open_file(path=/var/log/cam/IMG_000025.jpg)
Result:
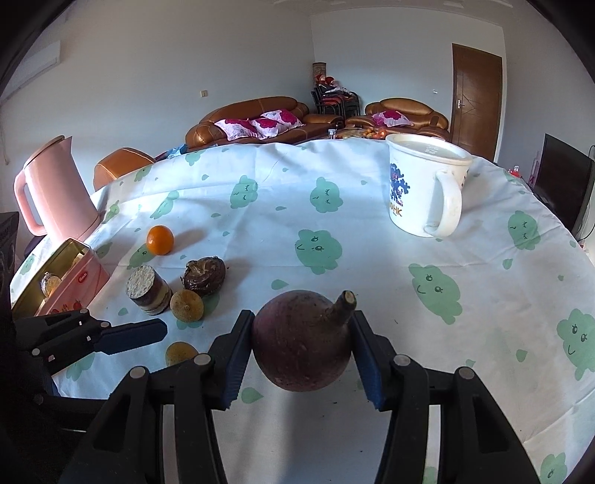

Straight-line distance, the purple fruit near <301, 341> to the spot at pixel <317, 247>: 14 cm.
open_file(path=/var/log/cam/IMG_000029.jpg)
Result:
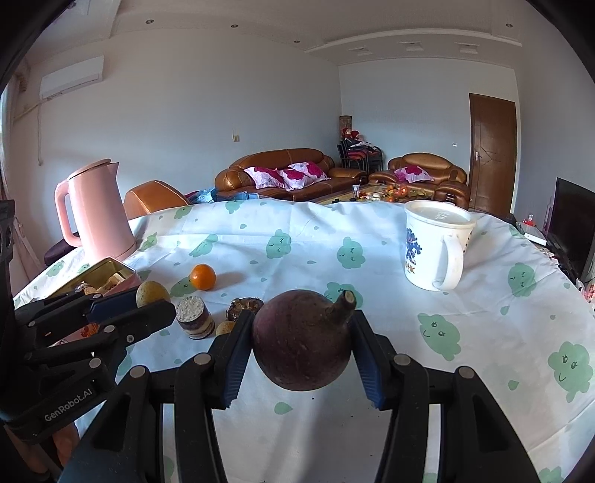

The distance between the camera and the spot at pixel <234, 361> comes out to 8 cm.
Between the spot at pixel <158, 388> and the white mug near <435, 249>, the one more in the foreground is the spot at pixel <158, 388>.
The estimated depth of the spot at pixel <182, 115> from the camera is 203 cm.
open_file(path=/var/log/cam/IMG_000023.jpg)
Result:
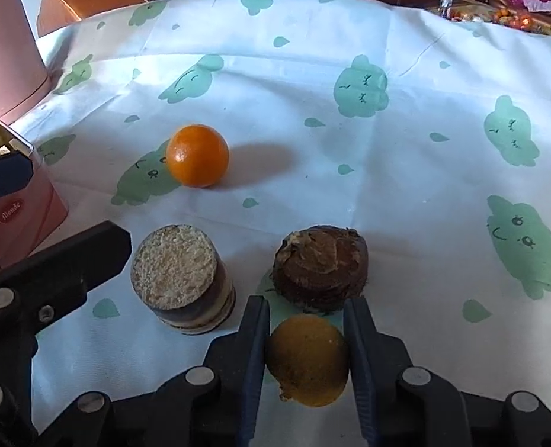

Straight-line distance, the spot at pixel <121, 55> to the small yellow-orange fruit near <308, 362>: 37 cm.
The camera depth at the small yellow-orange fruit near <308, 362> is 10 cm.
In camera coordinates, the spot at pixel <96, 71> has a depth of 34 cm.
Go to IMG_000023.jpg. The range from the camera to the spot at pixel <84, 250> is 10 cm.
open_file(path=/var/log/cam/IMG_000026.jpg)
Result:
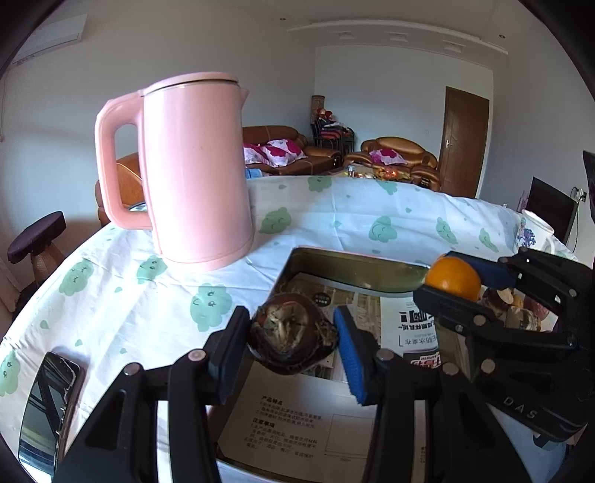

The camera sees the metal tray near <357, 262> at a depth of 22 cm.
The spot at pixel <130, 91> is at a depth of 133 cm.
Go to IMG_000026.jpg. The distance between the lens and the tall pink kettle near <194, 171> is 21 cm.
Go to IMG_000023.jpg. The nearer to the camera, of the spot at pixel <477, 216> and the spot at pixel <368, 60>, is the spot at pixel <477, 216>.
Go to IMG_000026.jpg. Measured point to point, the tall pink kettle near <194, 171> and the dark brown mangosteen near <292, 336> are 19 cm apart.
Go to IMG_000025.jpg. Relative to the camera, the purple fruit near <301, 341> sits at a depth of 9 cm.
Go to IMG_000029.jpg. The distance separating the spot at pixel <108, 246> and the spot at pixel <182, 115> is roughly 252 cm.
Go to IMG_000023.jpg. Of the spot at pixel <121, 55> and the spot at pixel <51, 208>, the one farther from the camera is the spot at pixel <121, 55>.
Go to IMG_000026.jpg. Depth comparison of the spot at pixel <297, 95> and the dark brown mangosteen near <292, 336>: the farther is the spot at pixel <297, 95>.
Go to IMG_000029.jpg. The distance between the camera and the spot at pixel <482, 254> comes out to 27 cm.
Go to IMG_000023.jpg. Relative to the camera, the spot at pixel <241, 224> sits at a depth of 18 cm.
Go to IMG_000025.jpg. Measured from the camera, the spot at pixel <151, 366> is 13 cm away.
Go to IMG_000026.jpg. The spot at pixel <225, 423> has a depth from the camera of 12 cm.
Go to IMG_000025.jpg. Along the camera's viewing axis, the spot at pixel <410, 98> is 282 cm out.
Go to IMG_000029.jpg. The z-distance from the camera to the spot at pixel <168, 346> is 20 cm.
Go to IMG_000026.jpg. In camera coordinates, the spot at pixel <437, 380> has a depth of 6 cm.
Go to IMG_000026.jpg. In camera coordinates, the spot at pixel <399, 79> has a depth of 286 cm.
